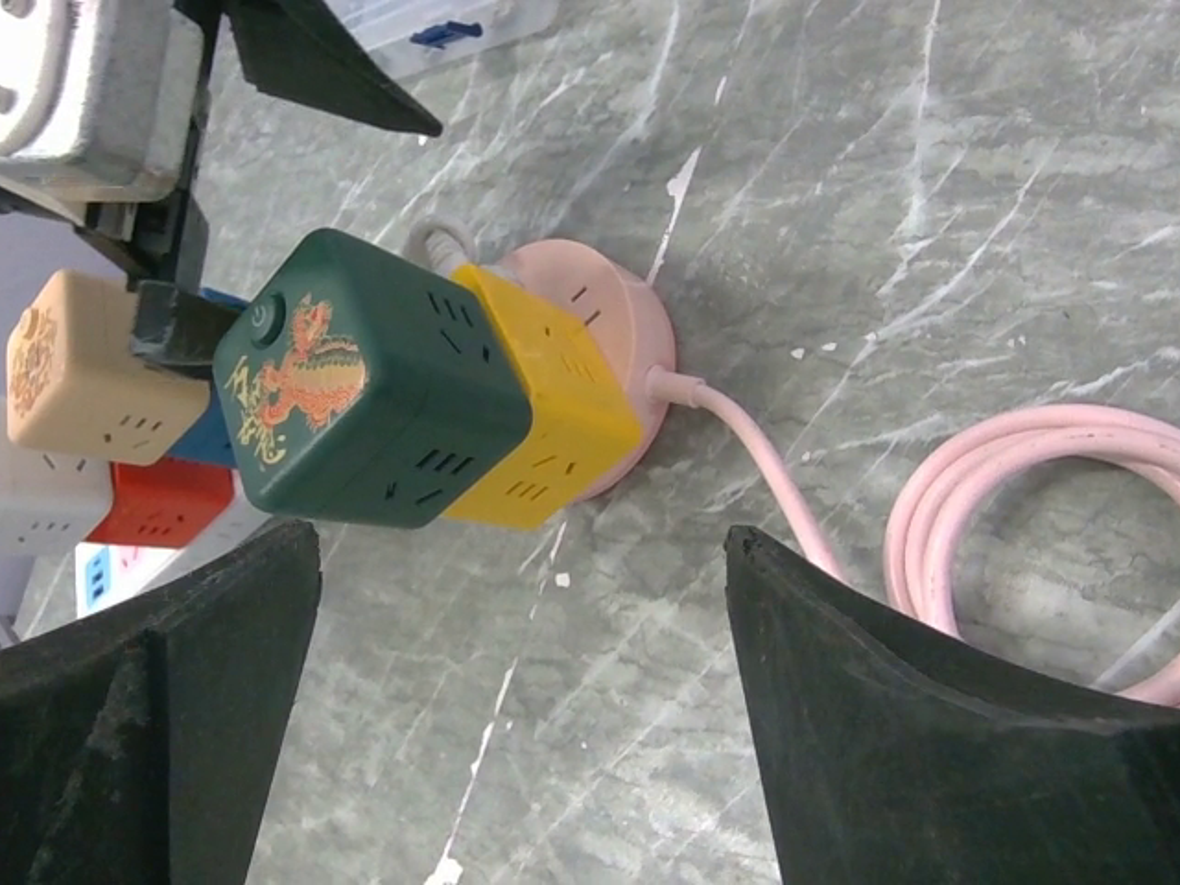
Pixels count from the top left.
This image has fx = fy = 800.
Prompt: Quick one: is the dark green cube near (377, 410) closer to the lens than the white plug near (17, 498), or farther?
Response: Closer.

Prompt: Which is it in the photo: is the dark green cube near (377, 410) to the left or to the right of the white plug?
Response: Right.

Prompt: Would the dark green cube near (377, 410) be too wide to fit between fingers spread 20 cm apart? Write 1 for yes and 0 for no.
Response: 0

